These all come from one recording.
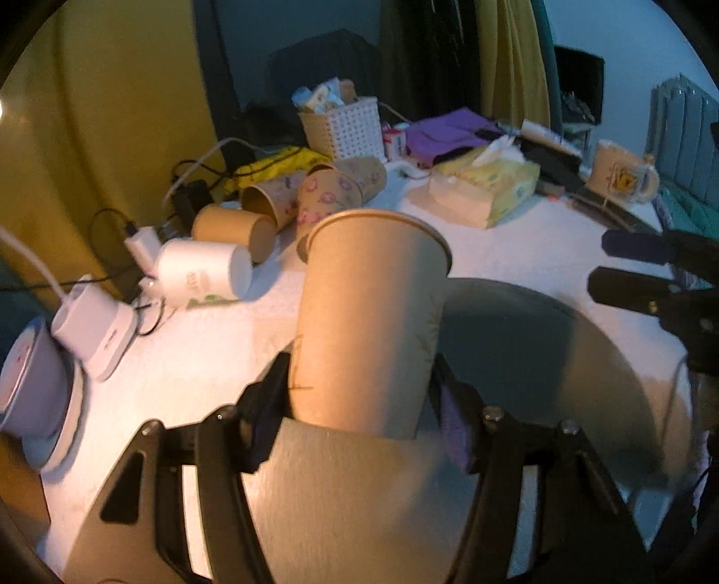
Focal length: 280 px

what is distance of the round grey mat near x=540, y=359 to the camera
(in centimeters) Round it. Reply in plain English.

The camera is separated from the round grey mat near x=540, y=359 by 16 cm.

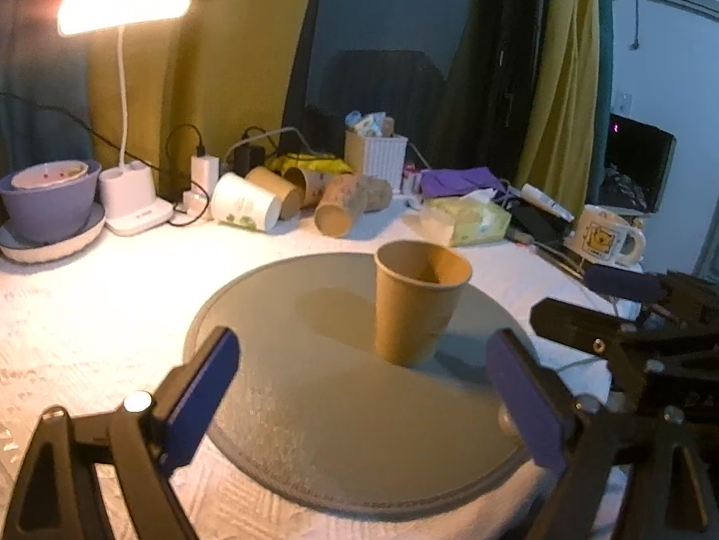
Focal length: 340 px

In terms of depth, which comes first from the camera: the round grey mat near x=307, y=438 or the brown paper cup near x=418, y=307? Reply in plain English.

Comparing the round grey mat near x=307, y=438 with the brown paper cup near x=418, y=307, the nearer to the camera is the round grey mat.

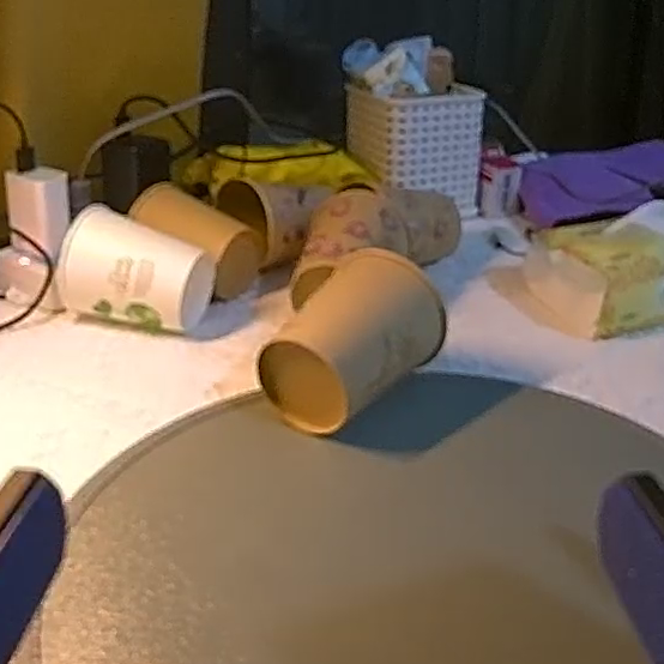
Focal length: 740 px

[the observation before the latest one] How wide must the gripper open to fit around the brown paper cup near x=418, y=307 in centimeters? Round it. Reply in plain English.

The estimated width of the brown paper cup near x=418, y=307 is 6 cm.

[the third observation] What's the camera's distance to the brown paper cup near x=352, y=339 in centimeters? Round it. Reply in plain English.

The camera sees the brown paper cup near x=352, y=339 at a depth of 34 cm.

